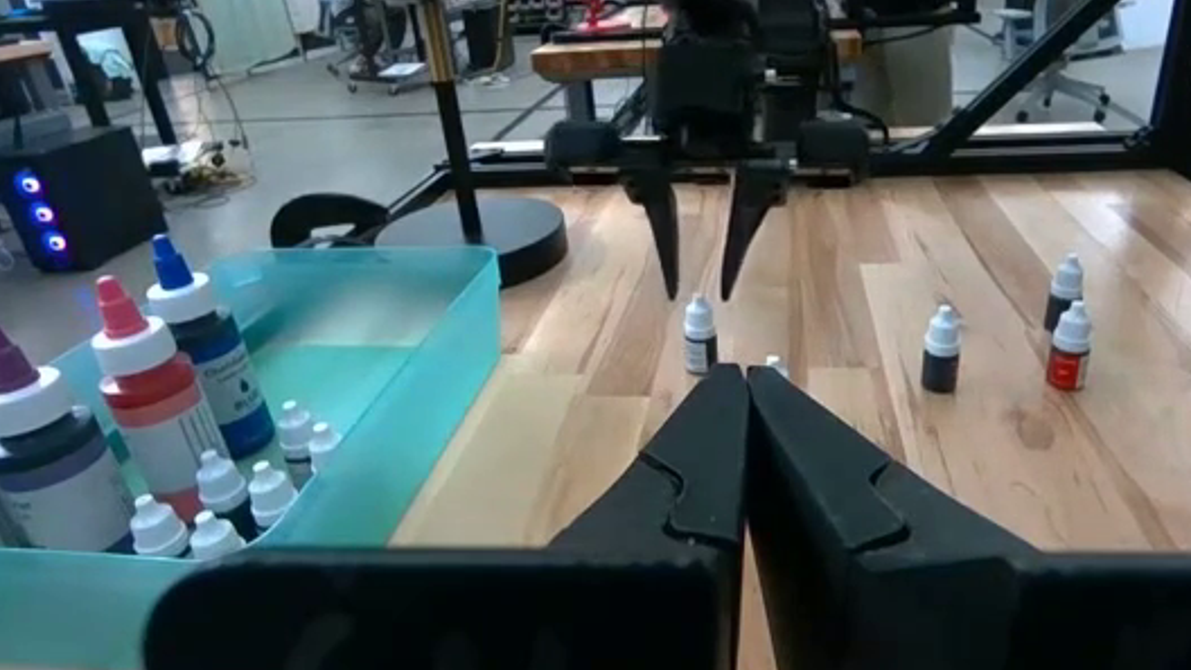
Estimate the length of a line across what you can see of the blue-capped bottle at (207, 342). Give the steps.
Physical span ≈ 11.3 cm
Edges: (151, 241), (264, 445)
Span in the image = √((264 - 151)² + (445 - 241)²) = 233 px
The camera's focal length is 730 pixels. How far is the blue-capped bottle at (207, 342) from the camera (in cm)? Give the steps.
Depth = focal length · physical span / span in the image = 730 · 11.3 / 233 = 35.4 cm
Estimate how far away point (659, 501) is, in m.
0.07
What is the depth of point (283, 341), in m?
0.49
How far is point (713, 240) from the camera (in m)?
0.62
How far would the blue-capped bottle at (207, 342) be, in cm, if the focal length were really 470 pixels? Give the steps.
Depth = focal length · physical span / span in the image = 470 · 11.3 / 233 = 22.8 cm
